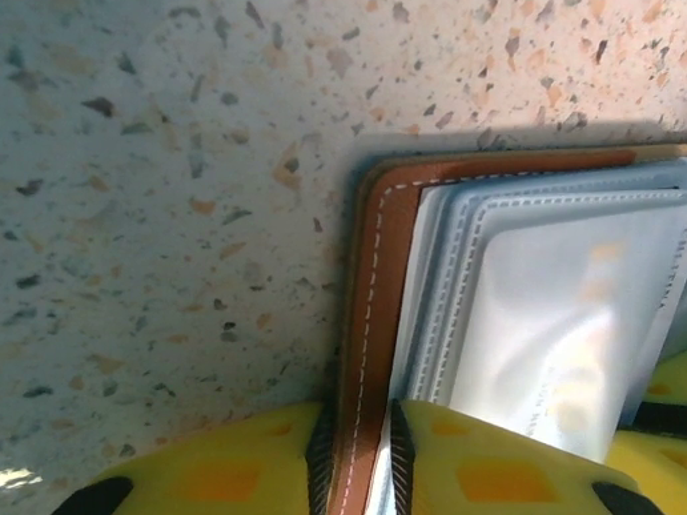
From where this photo was taken, how far away is pixel (269, 137)? 6.3 cm
Is pixel (467, 128) more in the foreground than pixel (49, 100)? Reply YES or NO. NO
Which one is closer to the lens, pixel (332, 394) or pixel (95, 399), in this image? pixel (95, 399)
How far does the camera sit from pixel (374, 397)? 8.7 cm
Could you check if pixel (187, 121) is closer to the camera than 9 cm? Reply YES or NO. YES
